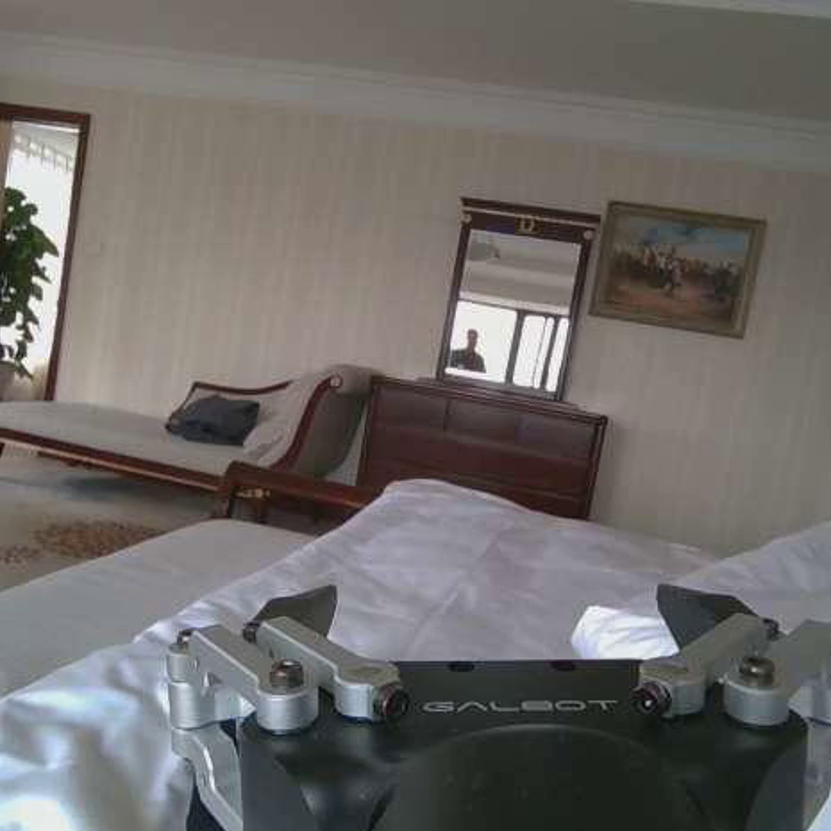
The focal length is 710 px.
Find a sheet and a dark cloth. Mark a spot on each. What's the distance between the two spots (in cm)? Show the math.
Sheet: pixel (447, 572), depth ~ 111.5 cm
Dark cloth: pixel (213, 419), depth ~ 349.3 cm
Offset in the image plane ~ 124.1 cm
Depth offset = 349.3 - 111.5 = 237.8 cm
Straight-line distance = sqrt(offset in the image plane**2 + depth offset**2) = sqrt(124.1**2 + 237.8**2) = 268.2 cm
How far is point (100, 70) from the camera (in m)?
4.074
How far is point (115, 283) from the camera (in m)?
4.137
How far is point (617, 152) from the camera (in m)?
3.655
